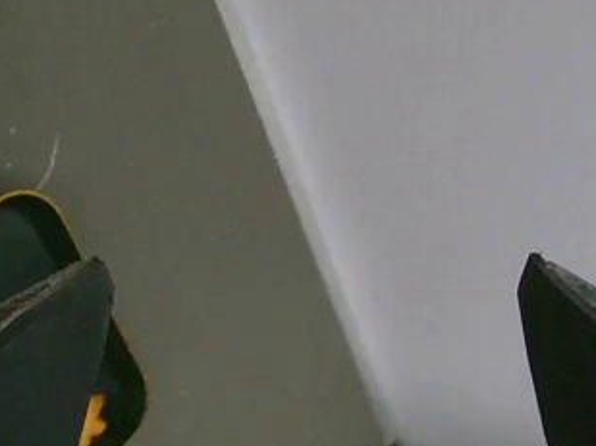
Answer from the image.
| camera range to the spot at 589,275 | 59.1 cm |
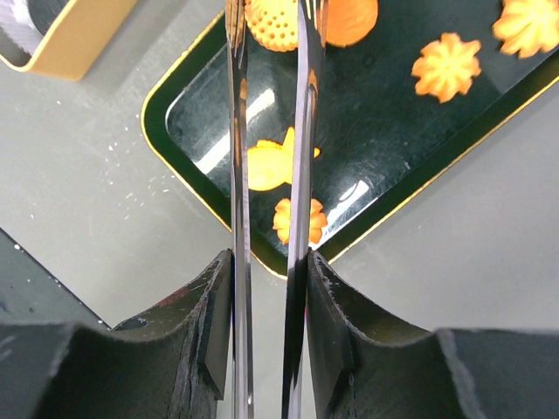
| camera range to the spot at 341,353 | 7.0 cm |
